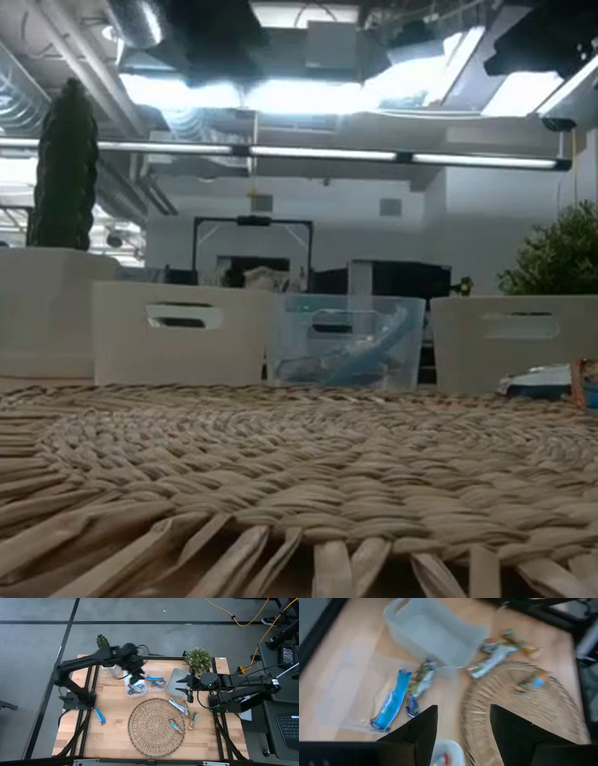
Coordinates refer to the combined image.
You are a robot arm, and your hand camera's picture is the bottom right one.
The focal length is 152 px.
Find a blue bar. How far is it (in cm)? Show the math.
Location: (393, 698)
Opposite edges: (377, 729), (409, 672)
Size in the image = √((409 - 377)² + (729 - 672)²) = 65 px
Real size ≈ 13.0 cm
Distance = focal length × real size / size in the image = 152 × 13.0 / 65 = 30.4 cm
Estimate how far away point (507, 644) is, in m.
0.444
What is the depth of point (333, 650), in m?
0.332
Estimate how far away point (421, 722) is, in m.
0.074
